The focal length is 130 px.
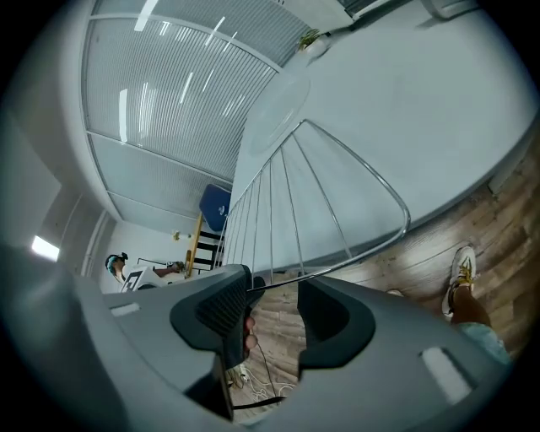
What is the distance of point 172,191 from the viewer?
1.373m

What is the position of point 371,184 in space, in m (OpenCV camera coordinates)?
(0.083, -0.022, 0.087)

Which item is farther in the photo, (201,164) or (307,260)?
(201,164)

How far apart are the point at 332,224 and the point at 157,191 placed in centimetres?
197.5

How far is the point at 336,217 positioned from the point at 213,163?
1261mm

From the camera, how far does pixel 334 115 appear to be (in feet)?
0.439

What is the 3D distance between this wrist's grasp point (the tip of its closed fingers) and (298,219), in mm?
70

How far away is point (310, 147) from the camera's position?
15.8 centimetres

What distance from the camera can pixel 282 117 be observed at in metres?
0.258

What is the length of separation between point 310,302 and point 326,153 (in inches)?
5.85

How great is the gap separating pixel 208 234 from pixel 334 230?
1.976 metres

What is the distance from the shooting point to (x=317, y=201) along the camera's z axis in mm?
130

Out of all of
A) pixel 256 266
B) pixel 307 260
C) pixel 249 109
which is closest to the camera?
pixel 307 260

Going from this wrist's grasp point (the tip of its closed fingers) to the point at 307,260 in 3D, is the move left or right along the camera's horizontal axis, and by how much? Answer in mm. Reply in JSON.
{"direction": "right", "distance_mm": 44}

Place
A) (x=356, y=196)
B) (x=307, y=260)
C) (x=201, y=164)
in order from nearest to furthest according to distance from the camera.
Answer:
(x=356, y=196) < (x=307, y=260) < (x=201, y=164)

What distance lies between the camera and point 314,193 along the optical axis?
0.448 ft

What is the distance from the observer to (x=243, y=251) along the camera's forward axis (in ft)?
0.768

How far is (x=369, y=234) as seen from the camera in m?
0.080

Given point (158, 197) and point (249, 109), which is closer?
point (249, 109)

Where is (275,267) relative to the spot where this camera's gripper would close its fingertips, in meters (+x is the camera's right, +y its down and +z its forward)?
(0.013, 0.019, 0.047)

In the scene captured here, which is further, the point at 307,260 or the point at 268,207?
the point at 268,207

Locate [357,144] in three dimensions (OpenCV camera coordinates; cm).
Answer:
(8.6, -6.6, 10.4)

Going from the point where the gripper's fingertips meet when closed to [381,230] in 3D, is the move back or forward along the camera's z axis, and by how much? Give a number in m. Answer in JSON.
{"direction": "back", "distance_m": 0.033}

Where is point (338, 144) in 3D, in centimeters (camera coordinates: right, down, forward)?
(7.5, -7.3, 12.2)

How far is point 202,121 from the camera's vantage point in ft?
2.528

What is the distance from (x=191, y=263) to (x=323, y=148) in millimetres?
1545

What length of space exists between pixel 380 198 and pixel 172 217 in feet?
8.275
